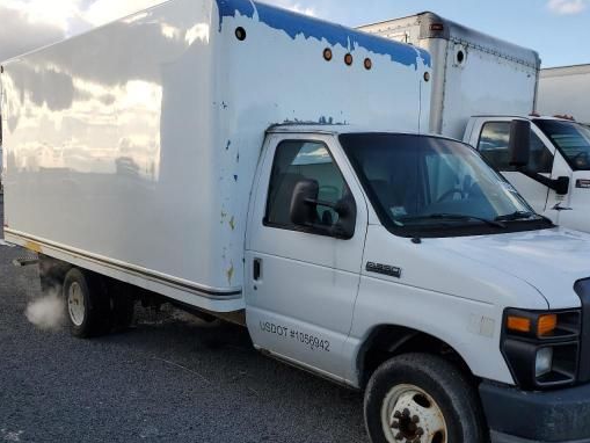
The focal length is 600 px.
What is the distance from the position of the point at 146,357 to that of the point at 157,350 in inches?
8.7

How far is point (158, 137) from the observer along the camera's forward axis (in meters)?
4.89

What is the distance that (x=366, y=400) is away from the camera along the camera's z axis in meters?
3.61

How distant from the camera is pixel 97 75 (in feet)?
18.6

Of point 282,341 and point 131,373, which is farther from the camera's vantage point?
point 131,373

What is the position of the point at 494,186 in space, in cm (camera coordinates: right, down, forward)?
(145, -26, 435)

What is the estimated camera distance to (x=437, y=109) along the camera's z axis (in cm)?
719

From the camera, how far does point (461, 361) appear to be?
11.0ft

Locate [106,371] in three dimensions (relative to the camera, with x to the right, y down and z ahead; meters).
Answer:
(-1.68, 1.34, 5.37)

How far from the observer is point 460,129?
25.0 feet

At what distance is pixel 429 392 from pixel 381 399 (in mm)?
373

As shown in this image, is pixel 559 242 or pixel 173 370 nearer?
pixel 559 242

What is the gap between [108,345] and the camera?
6.19 meters

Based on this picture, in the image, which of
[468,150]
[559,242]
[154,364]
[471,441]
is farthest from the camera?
[154,364]

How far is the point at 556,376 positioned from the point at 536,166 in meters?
4.39

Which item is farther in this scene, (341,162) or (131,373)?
(131,373)

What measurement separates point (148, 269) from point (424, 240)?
2593mm

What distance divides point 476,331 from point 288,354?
1.58 meters

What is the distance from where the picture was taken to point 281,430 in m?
4.19

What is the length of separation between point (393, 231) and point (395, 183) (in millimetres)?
508

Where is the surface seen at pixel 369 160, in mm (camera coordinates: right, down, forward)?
(486, -397, 3937)

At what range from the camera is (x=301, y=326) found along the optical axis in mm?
4039

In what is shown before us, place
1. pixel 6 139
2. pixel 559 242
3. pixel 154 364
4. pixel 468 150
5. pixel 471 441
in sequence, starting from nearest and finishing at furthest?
pixel 471 441 → pixel 559 242 → pixel 468 150 → pixel 154 364 → pixel 6 139
